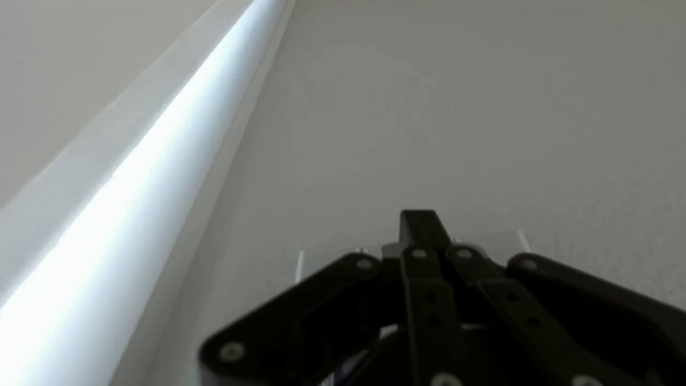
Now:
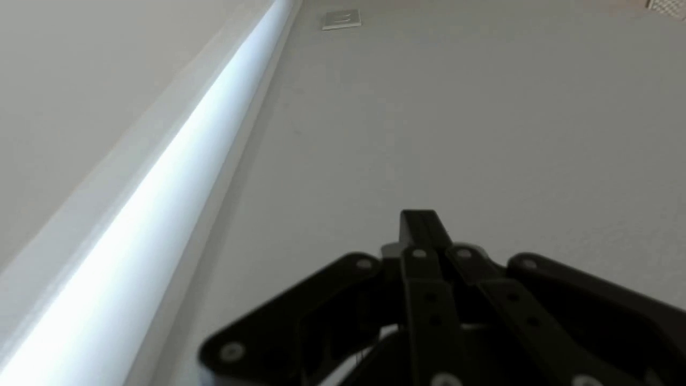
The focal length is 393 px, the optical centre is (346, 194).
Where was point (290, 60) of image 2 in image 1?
[300, 20]
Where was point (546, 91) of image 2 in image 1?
[577, 32]
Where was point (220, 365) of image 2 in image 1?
on the gripper
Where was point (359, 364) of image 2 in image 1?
on the gripper
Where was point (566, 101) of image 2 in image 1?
[601, 40]
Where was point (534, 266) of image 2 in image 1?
on the gripper
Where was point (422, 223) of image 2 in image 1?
on the gripper
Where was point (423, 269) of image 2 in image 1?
on the gripper
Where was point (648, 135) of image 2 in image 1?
out of view
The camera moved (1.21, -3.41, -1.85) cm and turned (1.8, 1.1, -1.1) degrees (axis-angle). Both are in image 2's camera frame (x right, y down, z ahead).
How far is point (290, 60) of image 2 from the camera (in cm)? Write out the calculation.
Same point in image 1: (300, 20)
Lens distortion: small
With the camera's turn undone = (300, 20) rotated by (-1.8, -1.1, 1.1) degrees = (296, 33)
Shift in y = 33 - 60 = -27 px
Pixels from centre = 33 - 194 = -161 px
Depth = (focal length × move down - pixels from centre × move ahead) / shift = (393 × (-3.41) - (-161) × (-1.85)) / (-27) = (-1340.13 - 297.85) / (-27) = -1637.98 / (-27) = 60.7 cm
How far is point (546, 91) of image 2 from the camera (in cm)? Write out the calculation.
Same point in image 1: (577, 32)
Lens distortion: small
With the camera's turn undone = (577, 32) rotated by (-1.8, -1.1, 1.1) degrees = (567, 52)
Shift in y = 52 - 91 = -39 px
Pixels from centre = 52 - 194 = -142 px
Depth = (focal length × move down - pixels from centre × move ahead) / shift = (393 × (-3.41) - (-142) × (-1.85)) / (-39) = (-1340.13 - 262.7) / (-39) = -1602.83 / (-39) = 41.1 cm
